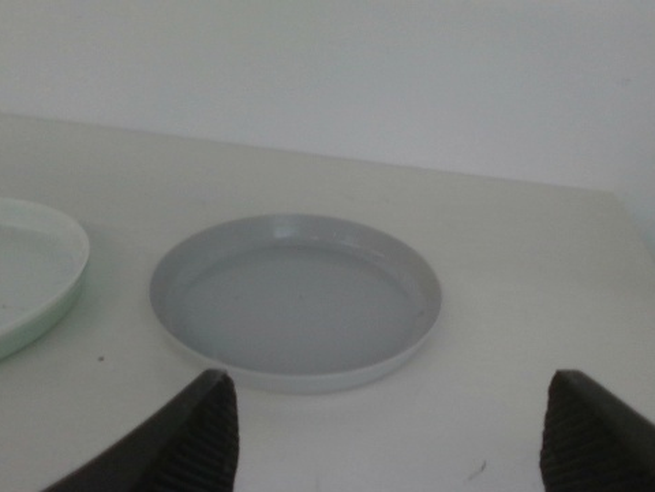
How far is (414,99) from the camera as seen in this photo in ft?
1.983

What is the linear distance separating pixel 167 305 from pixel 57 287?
0.242ft

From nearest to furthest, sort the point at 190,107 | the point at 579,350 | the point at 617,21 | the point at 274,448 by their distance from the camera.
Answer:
the point at 274,448 < the point at 579,350 < the point at 617,21 < the point at 190,107

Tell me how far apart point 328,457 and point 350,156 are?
39.0cm

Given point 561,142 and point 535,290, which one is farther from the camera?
point 561,142

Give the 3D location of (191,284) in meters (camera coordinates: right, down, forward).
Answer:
(-0.091, 0.026, 0.422)

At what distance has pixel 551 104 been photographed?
1.925 ft

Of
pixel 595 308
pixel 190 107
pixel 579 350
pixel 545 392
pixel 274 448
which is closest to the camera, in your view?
pixel 274 448

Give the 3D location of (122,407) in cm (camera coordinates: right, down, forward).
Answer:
(-10.6, 8.4, 32.8)

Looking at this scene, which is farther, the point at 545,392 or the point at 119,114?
the point at 119,114

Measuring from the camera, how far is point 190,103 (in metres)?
0.644

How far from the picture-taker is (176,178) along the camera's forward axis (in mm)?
564

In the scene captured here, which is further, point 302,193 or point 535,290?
point 302,193

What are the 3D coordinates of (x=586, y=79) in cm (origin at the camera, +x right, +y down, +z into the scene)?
(24.3, -15.6, 57.1)

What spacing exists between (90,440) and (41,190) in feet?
0.927

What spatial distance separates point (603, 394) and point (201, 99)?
0.592 m

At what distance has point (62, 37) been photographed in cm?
63.4

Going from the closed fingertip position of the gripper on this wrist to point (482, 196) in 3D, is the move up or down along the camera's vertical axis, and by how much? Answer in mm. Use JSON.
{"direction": "up", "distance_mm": 79}

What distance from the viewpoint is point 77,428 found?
0.315 metres

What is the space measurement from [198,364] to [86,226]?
0.184 metres

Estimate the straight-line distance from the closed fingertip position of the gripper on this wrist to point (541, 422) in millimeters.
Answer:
248

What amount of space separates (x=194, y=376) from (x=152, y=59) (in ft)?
1.292

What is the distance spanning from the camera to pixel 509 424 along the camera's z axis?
331 millimetres

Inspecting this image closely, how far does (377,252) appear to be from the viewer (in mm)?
465

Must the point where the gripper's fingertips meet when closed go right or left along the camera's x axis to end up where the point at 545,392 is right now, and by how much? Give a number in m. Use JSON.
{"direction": "right", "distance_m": 0.114}

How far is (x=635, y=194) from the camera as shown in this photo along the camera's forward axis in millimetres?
616

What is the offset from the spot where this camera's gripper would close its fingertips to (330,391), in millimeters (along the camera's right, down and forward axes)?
(-11, 50, 227)
